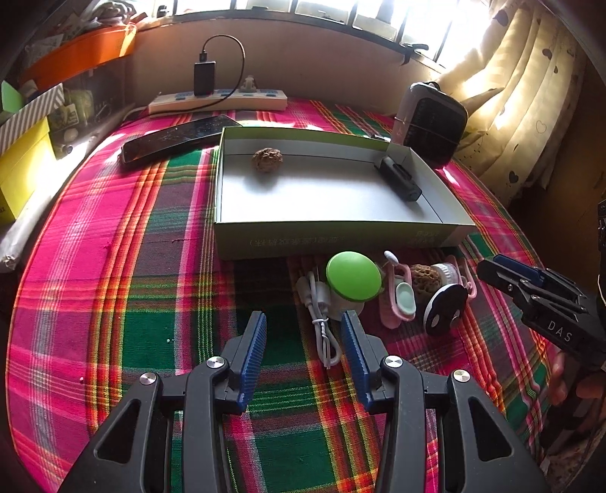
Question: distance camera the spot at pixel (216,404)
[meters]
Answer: 0.061 m

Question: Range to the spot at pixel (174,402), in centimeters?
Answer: 6.1 cm

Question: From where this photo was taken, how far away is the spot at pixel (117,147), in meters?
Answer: 0.222 m

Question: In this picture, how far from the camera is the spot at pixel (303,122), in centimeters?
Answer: 33.5 cm

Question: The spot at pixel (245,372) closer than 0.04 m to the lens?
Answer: no

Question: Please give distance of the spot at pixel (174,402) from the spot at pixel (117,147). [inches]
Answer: 13.3 in

